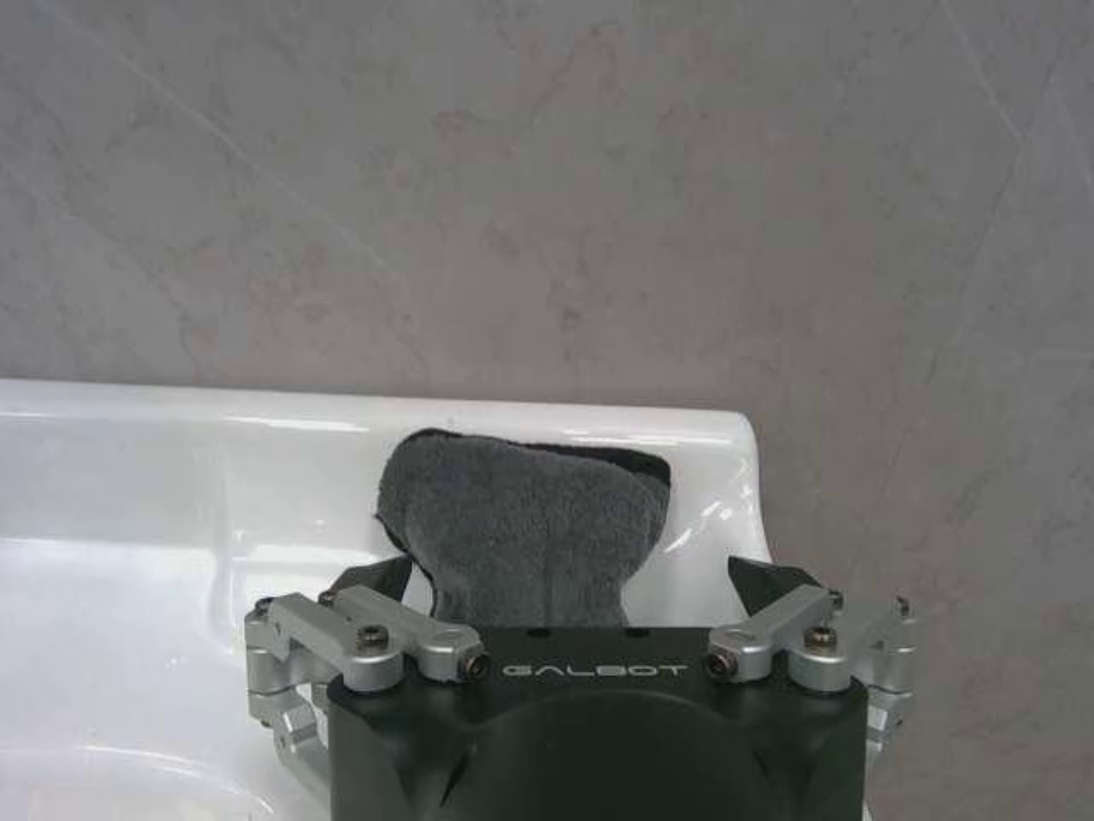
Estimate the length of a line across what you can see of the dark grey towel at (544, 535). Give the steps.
True size ≈ 9.7 cm
Edge pixels: (381, 520), (652, 546)
Apparent size = √((652 − 381)² + (546 − 520)²) = 272 px
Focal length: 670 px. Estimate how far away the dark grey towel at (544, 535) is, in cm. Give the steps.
Depth = focal length × true size ÷ apparent size = 670 × 9.7 ÷ 272 = 23.9 cm
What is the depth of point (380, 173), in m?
0.238
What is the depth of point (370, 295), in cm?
26.3
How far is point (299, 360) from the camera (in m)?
0.277
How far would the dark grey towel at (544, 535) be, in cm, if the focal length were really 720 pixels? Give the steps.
Depth = focal length × true size ÷ apparent size = 720 × 9.7 ÷ 272 = 25.7 cm
